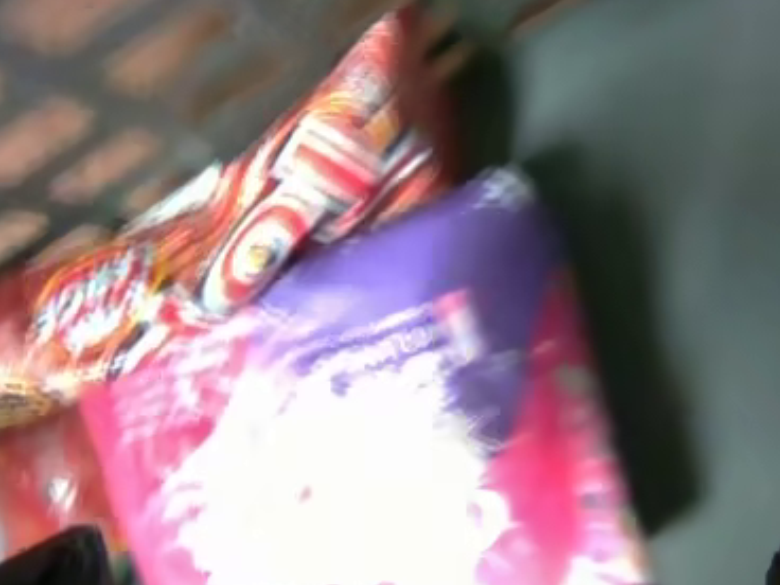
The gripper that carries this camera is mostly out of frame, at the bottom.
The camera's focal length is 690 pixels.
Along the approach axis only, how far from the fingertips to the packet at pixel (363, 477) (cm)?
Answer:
6 centimeters
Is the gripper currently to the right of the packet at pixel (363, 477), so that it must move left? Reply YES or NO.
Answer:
YES
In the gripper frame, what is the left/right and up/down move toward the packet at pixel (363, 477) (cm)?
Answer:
left by 2 centimeters, down by 3 centimeters
